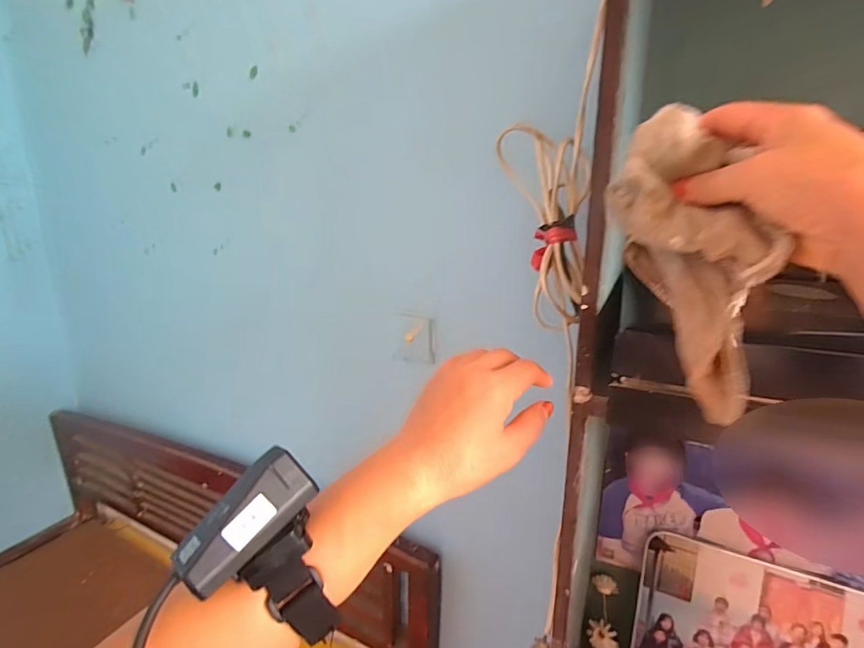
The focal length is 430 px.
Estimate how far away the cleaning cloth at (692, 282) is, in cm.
26.4
